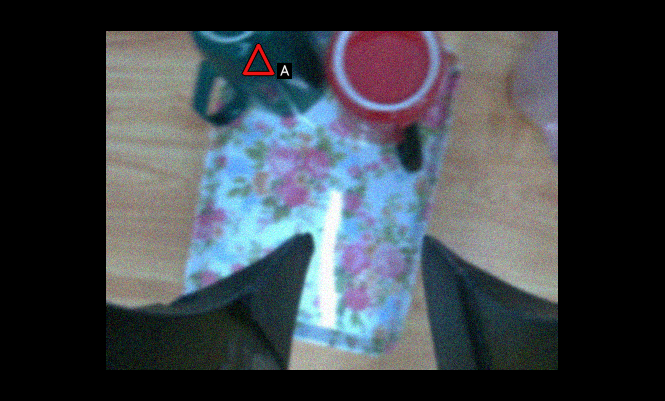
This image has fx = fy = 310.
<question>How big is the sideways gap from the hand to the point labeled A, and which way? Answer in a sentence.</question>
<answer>The sideways correction needed to align the end effector with the point labeled A is 6.8 centimeters to the left.</answer>
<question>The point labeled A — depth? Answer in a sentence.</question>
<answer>The range from the camera to the point labeled A is 19.7 centimeters.</answer>
